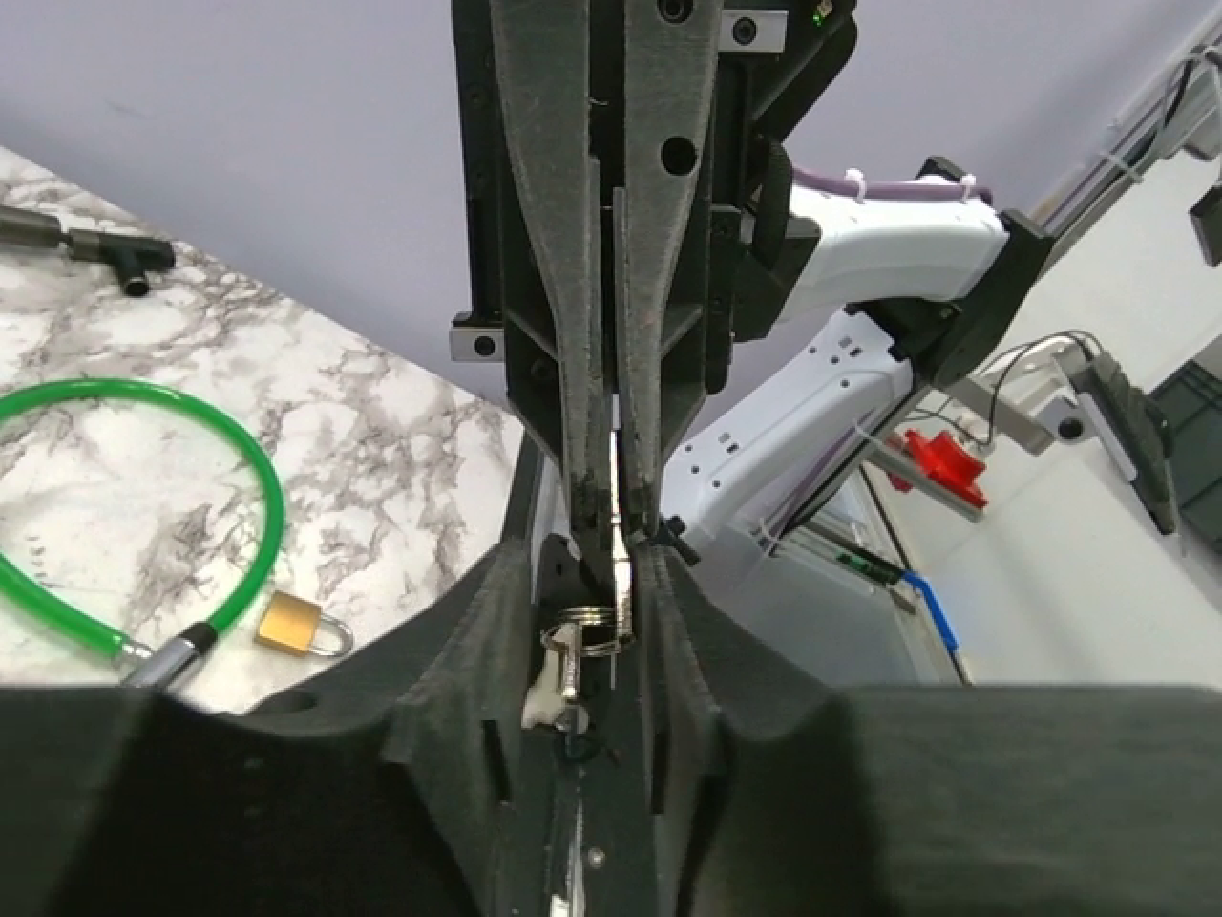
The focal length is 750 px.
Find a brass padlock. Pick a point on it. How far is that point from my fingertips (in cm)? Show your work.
Where the fingertips would meet: pixel (583, 562), depth ≈ 14.9 cm
Brass padlock: pixel (291, 621), depth ≈ 46.4 cm
Forward = object depth − fingertip depth = 46.4 − 14.9 = 31.5 cm
Right of the fingertips ≈ -19.6 cm
Down from the fingertips ≈ 7.7 cm
Distance = √(forward² + right² + down²) = √(31.5² + (-19.6)² + 7.7²) = 37.9 cm
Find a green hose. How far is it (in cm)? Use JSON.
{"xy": [96, 635], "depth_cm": 39.2}
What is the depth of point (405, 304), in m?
0.767
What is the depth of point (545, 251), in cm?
15.4
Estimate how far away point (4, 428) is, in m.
0.461
